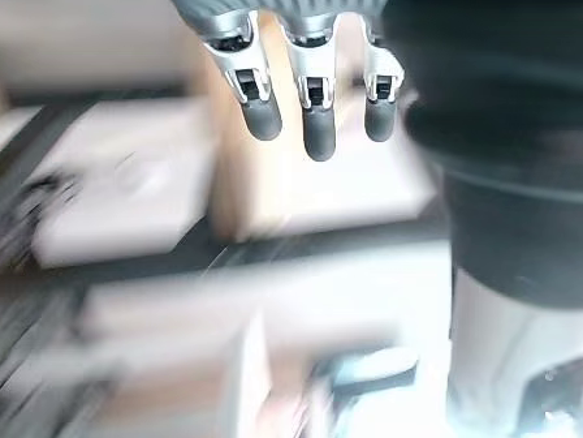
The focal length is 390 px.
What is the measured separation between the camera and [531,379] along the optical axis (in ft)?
0.28

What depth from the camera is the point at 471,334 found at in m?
0.09

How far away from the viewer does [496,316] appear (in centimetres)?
7.7

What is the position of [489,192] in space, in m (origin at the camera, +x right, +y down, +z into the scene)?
(0.032, -0.004, 0.059)

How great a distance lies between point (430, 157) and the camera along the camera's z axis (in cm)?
6.9

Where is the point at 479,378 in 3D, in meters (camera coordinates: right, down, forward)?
(0.047, 0.040, 0.095)

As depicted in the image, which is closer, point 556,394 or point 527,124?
point 527,124

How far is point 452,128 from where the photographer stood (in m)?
0.06

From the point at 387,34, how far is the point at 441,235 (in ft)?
0.68

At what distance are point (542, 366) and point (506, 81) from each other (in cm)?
6.6

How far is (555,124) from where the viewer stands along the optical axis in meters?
0.05

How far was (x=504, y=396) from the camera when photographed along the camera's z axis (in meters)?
0.09

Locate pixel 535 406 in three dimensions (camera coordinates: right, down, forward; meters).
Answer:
(0.060, 0.046, 0.091)

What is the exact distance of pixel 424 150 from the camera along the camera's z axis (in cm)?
6.9

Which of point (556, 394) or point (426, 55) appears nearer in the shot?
point (426, 55)

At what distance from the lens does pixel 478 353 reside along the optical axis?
0.294 ft

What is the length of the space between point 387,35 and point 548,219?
0.04 metres

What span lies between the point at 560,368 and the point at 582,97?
6.2 centimetres

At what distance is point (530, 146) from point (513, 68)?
0.01 metres

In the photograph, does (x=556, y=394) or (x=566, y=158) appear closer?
(x=566, y=158)
